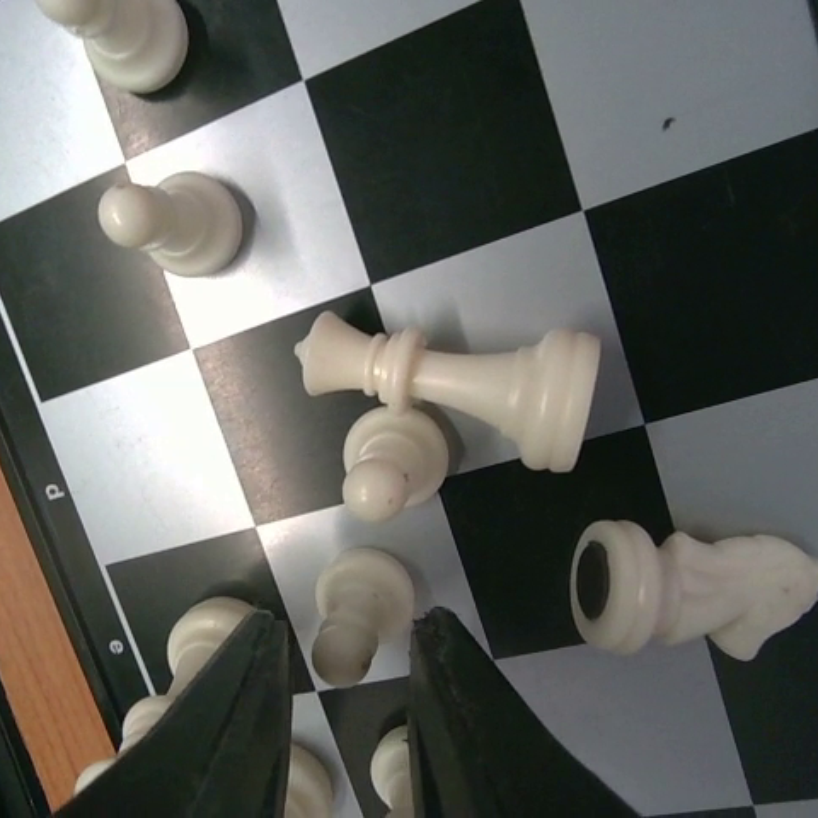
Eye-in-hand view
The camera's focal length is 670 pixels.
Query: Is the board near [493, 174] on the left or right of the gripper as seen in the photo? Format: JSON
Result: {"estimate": "right"}
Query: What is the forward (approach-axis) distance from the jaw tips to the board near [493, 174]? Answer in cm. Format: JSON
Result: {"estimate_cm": 2.8}
